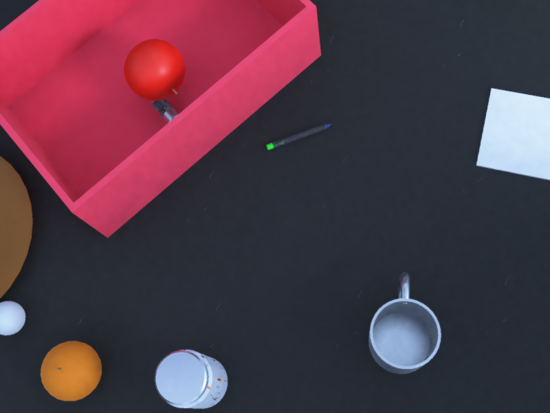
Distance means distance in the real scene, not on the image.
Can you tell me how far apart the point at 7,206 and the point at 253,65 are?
1.262 feet

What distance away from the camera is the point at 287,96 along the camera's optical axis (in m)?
0.942

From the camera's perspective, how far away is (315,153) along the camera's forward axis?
0.914m

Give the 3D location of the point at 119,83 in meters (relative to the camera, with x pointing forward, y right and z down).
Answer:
(0.974, -0.218, -0.172)

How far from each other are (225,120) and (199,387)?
0.346 meters

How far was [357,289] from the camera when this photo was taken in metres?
0.857

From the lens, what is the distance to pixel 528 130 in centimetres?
88.7

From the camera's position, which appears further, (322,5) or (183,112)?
(322,5)

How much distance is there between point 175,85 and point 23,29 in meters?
0.210

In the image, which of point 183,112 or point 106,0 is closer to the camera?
point 183,112

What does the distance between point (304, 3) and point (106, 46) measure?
31.7cm

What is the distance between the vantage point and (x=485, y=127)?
89.5cm

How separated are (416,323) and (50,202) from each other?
506 mm

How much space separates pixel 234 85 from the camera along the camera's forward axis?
0.843m

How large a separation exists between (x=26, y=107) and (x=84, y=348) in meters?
0.367

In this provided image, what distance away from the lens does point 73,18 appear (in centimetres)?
94.3

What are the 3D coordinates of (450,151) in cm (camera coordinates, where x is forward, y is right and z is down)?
(89.4, 22.7, -7.1)

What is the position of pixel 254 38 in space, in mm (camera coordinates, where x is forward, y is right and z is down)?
(970, -28, -235)

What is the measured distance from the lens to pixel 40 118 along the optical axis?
972mm

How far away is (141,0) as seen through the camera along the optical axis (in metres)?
1.009
